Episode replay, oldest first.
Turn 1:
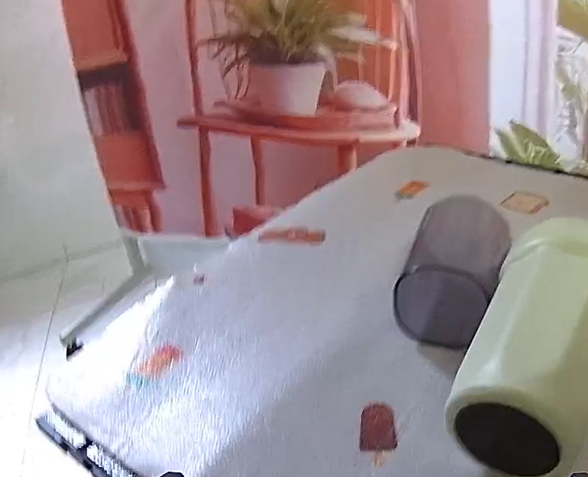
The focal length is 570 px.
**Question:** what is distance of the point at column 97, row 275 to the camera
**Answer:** 1.585 metres

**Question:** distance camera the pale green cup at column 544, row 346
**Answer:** 0.250 metres

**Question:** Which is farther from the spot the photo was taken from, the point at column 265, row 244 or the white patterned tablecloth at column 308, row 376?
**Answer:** the point at column 265, row 244

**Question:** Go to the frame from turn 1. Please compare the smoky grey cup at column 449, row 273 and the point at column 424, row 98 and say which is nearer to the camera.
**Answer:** the smoky grey cup at column 449, row 273

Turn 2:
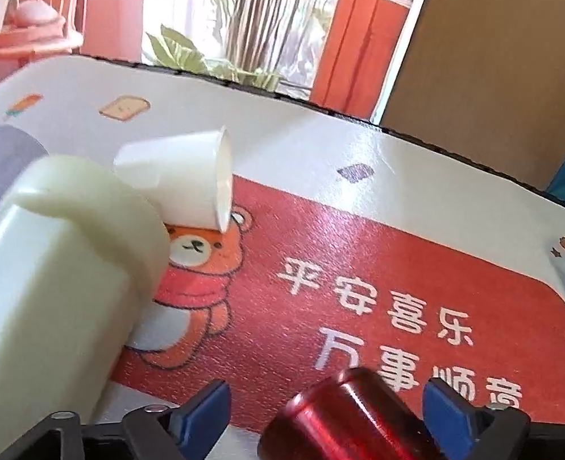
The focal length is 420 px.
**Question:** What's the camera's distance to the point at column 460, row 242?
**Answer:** 0.316 metres

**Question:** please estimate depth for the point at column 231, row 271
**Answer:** 0.253 metres

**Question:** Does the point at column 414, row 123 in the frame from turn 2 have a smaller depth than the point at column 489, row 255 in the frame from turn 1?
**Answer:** no

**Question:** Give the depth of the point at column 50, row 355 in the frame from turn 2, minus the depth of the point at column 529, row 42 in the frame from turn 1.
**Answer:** -0.571 metres

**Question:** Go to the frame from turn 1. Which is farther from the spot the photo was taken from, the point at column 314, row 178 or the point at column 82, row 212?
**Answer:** the point at column 82, row 212

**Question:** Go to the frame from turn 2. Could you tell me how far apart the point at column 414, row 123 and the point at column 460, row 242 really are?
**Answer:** 0.347 metres

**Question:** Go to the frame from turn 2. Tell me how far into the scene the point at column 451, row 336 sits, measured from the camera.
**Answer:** 0.246 metres

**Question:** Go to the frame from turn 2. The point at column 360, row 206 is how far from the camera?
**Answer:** 0.322 metres

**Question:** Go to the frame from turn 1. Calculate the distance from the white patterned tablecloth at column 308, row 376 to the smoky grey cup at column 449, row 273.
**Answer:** 0.113 metres

